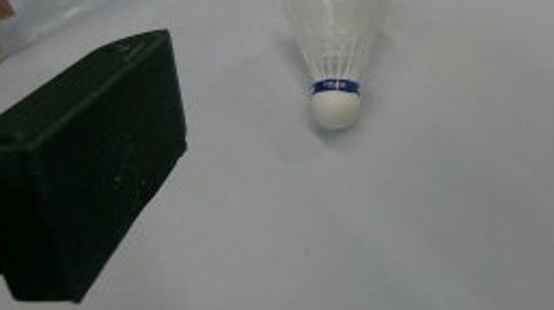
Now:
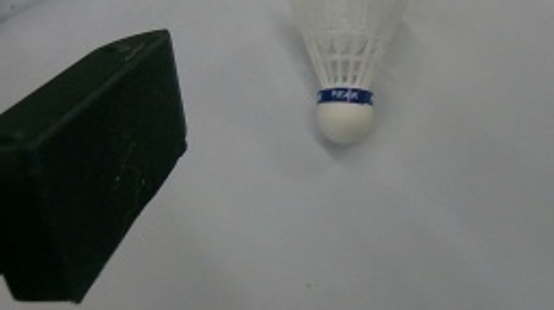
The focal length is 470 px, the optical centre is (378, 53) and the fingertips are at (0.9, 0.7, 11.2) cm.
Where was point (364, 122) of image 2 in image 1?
[353, 110]
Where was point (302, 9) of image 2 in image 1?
[297, 16]
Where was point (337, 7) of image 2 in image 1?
[325, 11]
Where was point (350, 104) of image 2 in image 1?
[339, 92]
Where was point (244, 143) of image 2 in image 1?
[246, 136]
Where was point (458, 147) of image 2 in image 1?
[436, 130]
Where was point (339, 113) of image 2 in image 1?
[330, 101]
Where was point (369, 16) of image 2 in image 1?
[354, 18]
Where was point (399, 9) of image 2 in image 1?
[380, 15]
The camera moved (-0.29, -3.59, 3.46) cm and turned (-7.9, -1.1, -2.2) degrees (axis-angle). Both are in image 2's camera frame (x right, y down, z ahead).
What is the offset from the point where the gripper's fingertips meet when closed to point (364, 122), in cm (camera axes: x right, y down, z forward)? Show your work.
Same point in image 1: (353, 110)
Lens distortion: small
Corrected for the turn = (353, 110) rotated by (7.9, 1.1, 2.2) degrees = (361, 44)
Shift in y = 44 - 122 = -78 px
Pixels from centre = 44 - 53 = -9 px
Depth = (focal length * move down - pixels from centre * move ahead) / shift = (470 * (-3.59) - (-9) * 3.46) / (-78) = (-1687.3 - (-31.14)) / (-78) = -1656.16 / (-78) = 21.2 cm
Right of the camera = (x - centre x) * depth / focal length = (364 - 378) * 21.2 / 470 = -0.6 cm
Down from the camera = (y - centre y) * depth / focal length = (122 - 53) * 21.2 / 470 = 3.1 cm
From the fingertips = (right, down, depth) - fingertips = (-0.6, 3.1, 21.2) - (0.9, 0.7, 11.2) = (-1.5, 2.4, 10.0) cm
Is that point where the fingertips would close? no
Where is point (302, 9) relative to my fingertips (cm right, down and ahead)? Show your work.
Same point in image 1: (297, 16)
Lens distortion: small
Corrected for the turn = (297, 16) rotated by (7.9, 1.1, 2.2) degrees = (307, -53)
Shift in y = -53 - 9 = -62 px
Pixels from centre = -53 - 53 = -106 px
Depth = (focal length * move down - pixels from centre * move ahead) / shift = (470 * (-3.59) - (-106) * 3.46) / (-62) = (-1687.3 - (-366.76)) / (-62) = -1320.54 / (-62) = 21.3 cm
Right of the camera = (x - centre x) * depth / focal length = (302 - 378) * 21.3 / 470 = -3.4 cm
Down from the camera = (y - centre y) * depth / focal length = (9 - 53) * 21.3 / 470 = -2.0 cm
From the fingertips = (right, down, depth) - fingertips = (-3.4, -2.0, 21.3) - (0.9, 0.7, 11.2) = (-4.3, -2.7, 10.1) cm
Is that point where the fingertips would close? no
